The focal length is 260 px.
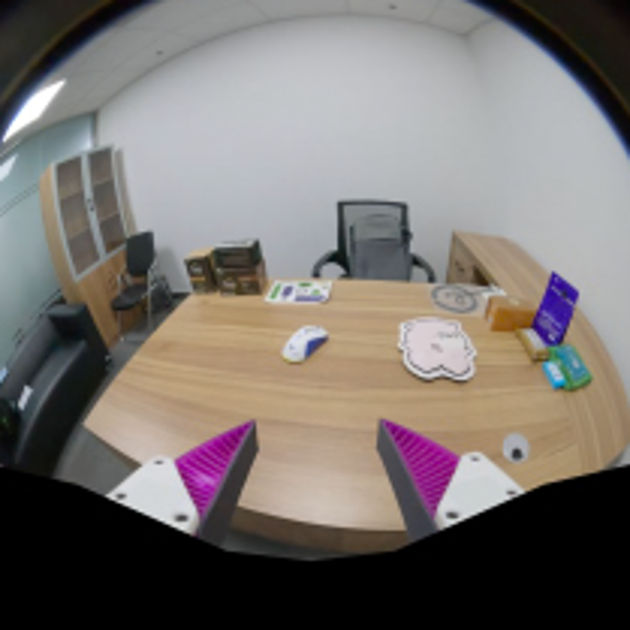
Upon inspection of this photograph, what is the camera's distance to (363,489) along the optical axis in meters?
0.210

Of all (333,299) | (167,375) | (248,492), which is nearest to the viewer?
(248,492)

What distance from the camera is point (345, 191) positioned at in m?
1.227

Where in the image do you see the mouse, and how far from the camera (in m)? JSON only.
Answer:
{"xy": [305, 345], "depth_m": 0.386}

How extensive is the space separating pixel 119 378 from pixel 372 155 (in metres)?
1.299

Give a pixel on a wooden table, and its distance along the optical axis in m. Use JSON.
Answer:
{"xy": [245, 393], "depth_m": 0.328}

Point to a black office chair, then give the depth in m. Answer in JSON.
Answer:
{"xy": [375, 239], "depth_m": 0.900}

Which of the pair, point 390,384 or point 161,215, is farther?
point 161,215

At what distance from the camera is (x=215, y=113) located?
44.01 inches

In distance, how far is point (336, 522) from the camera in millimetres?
182

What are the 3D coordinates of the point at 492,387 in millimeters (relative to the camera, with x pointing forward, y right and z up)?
(290, 244, -97)

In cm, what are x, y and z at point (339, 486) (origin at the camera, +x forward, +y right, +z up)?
(21.6, 2.4, -16.6)

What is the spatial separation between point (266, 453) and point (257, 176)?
1.420 metres

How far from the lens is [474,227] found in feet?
3.607

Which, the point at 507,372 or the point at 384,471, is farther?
the point at 507,372

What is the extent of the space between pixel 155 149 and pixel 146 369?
71.07 inches

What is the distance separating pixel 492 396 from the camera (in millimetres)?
278

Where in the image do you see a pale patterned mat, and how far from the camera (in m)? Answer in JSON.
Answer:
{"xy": [435, 348], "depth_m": 0.359}

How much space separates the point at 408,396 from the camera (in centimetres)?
30.3

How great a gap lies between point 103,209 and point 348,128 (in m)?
1.951

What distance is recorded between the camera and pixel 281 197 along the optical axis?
4.386ft
